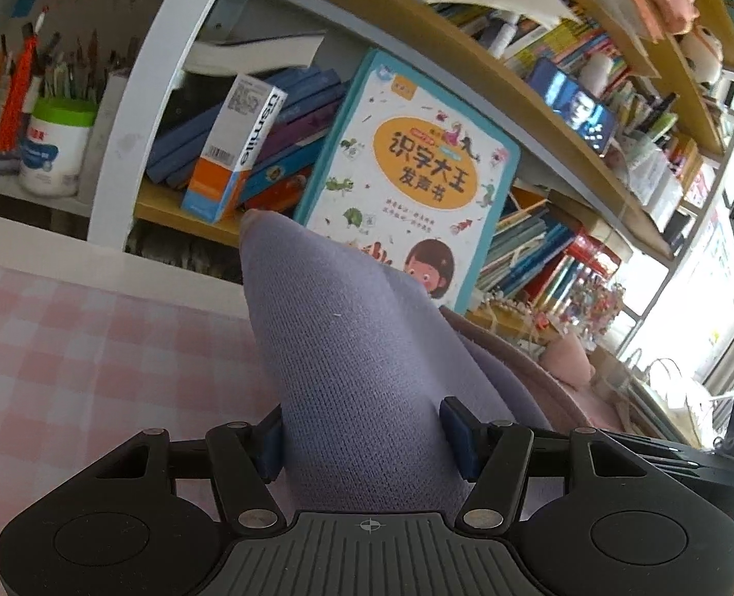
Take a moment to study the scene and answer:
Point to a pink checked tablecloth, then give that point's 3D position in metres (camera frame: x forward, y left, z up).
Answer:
[62,359], at (0.176, 0.183, -0.034)

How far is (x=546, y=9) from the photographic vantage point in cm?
28.9

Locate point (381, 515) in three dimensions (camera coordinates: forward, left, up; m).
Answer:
(0.060, -0.002, -0.038)

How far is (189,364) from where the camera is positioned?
9.30 inches

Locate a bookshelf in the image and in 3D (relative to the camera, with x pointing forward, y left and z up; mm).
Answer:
(473,61), at (351, -115, 258)

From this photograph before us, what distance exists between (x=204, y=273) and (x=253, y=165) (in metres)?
0.129

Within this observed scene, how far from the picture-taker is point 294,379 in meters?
0.124

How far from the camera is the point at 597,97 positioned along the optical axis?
423mm

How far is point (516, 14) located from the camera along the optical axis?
13.65 inches

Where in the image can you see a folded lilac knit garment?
(350,370)

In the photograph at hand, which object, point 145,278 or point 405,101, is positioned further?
point 405,101

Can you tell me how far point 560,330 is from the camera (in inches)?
23.38

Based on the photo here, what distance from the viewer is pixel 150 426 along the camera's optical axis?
17.9cm

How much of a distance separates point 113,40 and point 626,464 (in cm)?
64.8

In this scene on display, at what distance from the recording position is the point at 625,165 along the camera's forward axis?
450 mm

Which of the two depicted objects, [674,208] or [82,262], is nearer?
[82,262]

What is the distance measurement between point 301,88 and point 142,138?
0.183m

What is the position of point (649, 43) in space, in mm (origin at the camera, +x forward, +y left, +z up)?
(370, -431, 399)

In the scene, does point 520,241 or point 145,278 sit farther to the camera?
point 520,241

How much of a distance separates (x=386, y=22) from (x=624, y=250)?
25.73 inches
